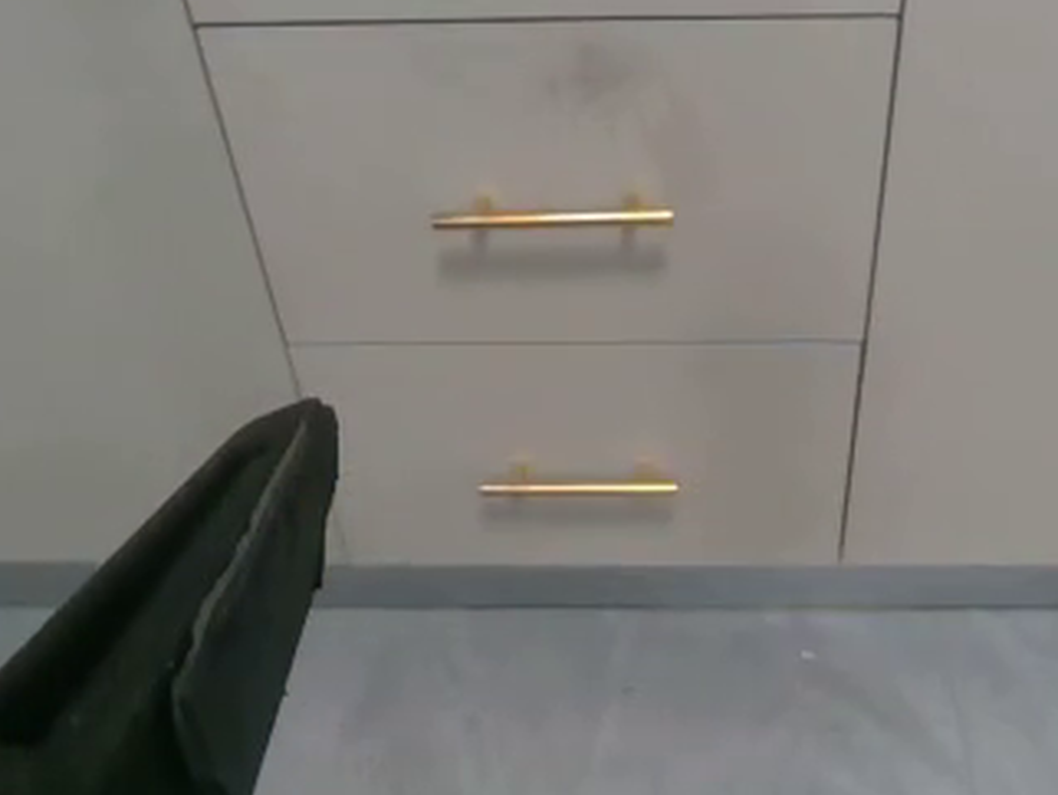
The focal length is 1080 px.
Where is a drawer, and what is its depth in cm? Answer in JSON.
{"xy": [708, 119], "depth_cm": 69.1}
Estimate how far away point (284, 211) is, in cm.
72.4
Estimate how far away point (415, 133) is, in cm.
69.0
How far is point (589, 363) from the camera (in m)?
0.82
